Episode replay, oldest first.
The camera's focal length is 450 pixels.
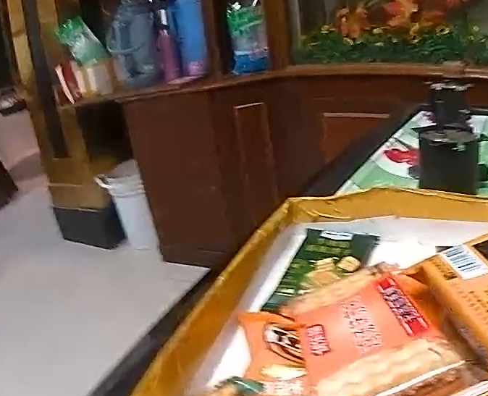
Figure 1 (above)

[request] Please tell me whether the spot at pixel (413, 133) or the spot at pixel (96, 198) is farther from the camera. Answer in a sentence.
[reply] From the camera's viewpoint, the farther of the spot at pixel (413, 133) and the spot at pixel (96, 198) is the spot at pixel (96, 198).
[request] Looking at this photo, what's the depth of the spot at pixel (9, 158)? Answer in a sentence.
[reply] Looking through the camera, the spot at pixel (9, 158) is about 3.65 metres away.
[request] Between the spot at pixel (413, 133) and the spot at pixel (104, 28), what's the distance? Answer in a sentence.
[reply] The direct distance between the spot at pixel (413, 133) and the spot at pixel (104, 28) works out to 1.78 metres.
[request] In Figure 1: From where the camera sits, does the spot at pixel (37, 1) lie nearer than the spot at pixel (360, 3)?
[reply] No.
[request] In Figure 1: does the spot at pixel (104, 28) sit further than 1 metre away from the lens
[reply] Yes.
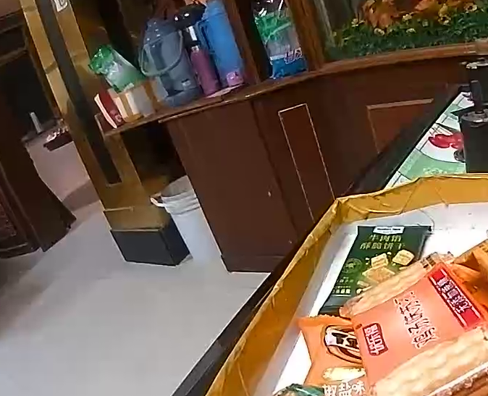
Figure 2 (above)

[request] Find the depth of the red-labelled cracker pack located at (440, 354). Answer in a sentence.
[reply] Relative to the camera, the red-labelled cracker pack located at (440, 354) sits at a depth of 0.14 metres.
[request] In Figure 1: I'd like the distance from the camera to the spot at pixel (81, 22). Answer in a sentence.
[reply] The spot at pixel (81, 22) has a depth from the camera of 1.76 metres.
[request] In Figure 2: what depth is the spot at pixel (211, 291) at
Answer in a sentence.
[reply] The spot at pixel (211, 291) lies at roughly 1.84 metres from the camera.
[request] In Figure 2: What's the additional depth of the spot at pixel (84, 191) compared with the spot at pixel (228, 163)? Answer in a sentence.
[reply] The spot at pixel (84, 191) sits deeper in the scene than the spot at pixel (228, 163), by 2.41 metres.
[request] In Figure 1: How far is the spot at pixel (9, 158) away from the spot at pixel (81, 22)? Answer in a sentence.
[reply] The segment joining the spot at pixel (9, 158) and the spot at pixel (81, 22) has a length of 2.38 metres.
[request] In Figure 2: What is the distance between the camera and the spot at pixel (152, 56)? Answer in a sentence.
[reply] As far as I can tell, the spot at pixel (152, 56) is 1.66 metres from the camera.
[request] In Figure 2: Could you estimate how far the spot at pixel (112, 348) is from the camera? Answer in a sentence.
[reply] Looking through the camera, the spot at pixel (112, 348) is about 1.74 metres away.
